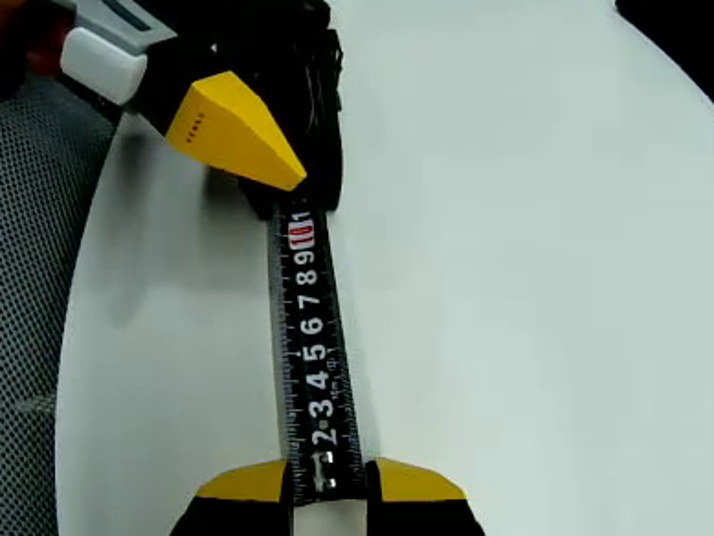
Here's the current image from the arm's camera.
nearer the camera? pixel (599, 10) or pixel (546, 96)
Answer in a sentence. That's pixel (546, 96).
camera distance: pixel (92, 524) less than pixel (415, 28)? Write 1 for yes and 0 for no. 1
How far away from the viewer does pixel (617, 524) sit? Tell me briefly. Maybe 0.109m.
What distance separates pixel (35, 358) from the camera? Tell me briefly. Maybe 0.155m.
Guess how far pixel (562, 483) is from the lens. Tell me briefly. Close to 0.120m.
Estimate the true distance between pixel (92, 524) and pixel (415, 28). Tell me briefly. 0.372m
